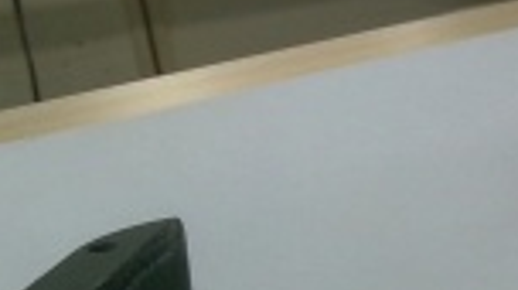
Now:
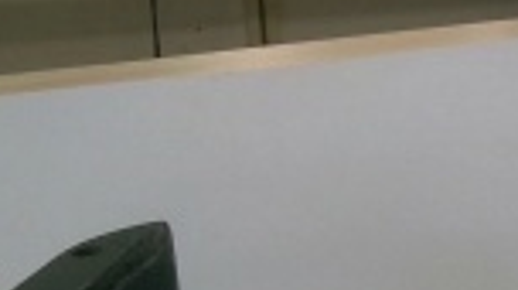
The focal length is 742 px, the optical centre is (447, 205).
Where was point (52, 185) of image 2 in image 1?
out of view
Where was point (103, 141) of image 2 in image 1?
out of view
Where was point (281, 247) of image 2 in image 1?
out of view
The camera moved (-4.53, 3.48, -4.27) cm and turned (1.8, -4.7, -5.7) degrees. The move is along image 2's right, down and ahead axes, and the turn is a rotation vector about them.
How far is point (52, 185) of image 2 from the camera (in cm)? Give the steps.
Same point in image 1: out of view, so can't triangulate
Depth ≈ 31.1 cm
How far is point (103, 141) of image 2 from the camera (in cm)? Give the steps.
Same point in image 1: out of view, so can't triangulate
Depth ≈ 34.6 cm
